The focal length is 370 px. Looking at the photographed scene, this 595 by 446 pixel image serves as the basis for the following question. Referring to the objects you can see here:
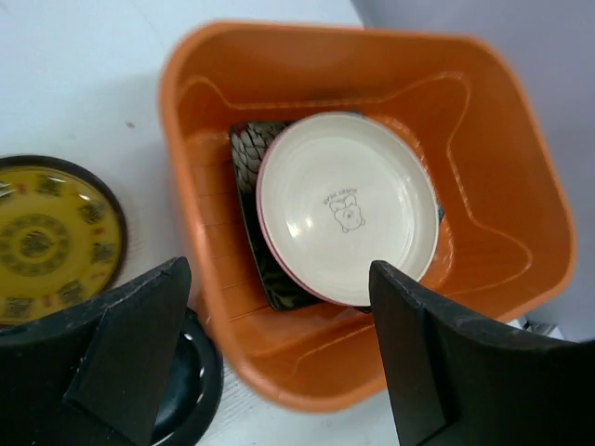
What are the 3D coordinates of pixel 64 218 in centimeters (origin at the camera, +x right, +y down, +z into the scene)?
(-20.4, -0.7, 32.6)

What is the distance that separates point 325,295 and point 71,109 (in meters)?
0.304

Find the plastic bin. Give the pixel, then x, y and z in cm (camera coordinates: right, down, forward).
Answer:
(502, 186), at (24.9, -4.7, 42.5)

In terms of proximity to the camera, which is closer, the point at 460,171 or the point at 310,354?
the point at 310,354

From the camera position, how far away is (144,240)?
0.355 meters

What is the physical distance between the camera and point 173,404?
0.325 meters

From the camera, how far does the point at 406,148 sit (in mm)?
399

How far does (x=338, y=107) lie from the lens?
0.420 metres

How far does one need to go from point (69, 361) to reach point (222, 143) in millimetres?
335

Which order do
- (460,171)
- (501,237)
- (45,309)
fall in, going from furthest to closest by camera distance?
(460,171) > (501,237) > (45,309)

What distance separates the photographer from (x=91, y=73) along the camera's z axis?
0.368 m

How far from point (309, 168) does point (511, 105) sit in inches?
9.30

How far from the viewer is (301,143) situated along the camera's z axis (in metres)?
0.367

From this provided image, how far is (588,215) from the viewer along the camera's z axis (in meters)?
0.477

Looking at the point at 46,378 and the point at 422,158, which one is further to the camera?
the point at 422,158

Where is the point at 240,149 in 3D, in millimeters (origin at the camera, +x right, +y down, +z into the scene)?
(-48, -75, 352)

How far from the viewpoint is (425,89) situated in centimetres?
43.9

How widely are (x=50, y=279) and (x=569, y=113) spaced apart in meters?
0.600
